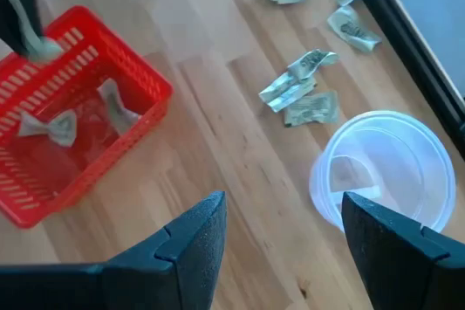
Advance the TCP 22 centimeters along its approach direction: would it remain short of the red perforated basket at pixel (36, 175)?
A: No
B: Yes
A
Is the red perforated basket at pixel (36, 175) left or right of the robot hand?
A: right
B: left
B
